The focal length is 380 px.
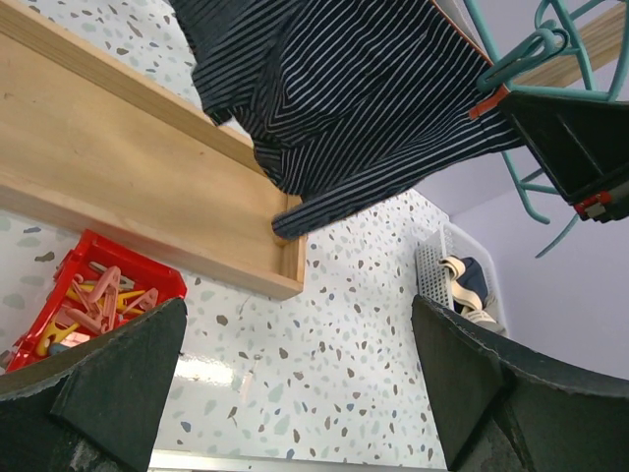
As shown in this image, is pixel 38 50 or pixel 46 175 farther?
pixel 38 50

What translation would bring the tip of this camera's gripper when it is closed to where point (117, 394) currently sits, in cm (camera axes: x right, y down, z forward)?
(-4.3, 1.4, -5.4)

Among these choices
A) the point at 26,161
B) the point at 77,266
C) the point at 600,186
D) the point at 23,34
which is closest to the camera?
the point at 600,186

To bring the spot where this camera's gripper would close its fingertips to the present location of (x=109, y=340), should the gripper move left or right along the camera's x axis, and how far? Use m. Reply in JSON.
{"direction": "left", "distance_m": 0.047}

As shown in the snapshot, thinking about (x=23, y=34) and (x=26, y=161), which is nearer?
(x=26, y=161)

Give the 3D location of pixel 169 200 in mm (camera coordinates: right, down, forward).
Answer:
(-218, -56, 549)

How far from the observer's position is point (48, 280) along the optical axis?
41.7cm

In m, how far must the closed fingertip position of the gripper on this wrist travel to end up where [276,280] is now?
0.428

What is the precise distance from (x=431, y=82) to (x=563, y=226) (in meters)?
0.856

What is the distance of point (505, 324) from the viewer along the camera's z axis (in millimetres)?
971

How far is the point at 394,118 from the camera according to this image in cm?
31.2

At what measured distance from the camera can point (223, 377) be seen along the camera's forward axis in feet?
1.697

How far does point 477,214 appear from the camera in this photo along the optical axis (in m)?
1.164

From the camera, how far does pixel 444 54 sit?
0.921 feet

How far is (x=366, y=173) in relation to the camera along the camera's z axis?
0.320m

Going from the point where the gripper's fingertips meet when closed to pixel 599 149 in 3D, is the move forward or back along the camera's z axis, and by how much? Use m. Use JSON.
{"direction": "forward", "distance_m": 0.086}

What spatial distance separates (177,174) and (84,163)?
0.408 ft

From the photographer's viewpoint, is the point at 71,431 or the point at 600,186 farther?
the point at 600,186

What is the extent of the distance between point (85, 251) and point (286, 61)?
0.885ft

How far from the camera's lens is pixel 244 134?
27.41 inches

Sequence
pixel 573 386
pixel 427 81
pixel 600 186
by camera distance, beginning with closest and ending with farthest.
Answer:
1. pixel 573 386
2. pixel 600 186
3. pixel 427 81

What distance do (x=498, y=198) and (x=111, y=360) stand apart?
1.199 metres

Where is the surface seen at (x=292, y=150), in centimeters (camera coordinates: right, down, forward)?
(-2.7, -8.5, 37.0)

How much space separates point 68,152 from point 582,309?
102.0 centimetres

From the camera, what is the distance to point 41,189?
397 millimetres

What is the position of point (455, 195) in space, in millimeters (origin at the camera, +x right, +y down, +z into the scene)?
(401, -131, 1139)

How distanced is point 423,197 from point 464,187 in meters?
0.119
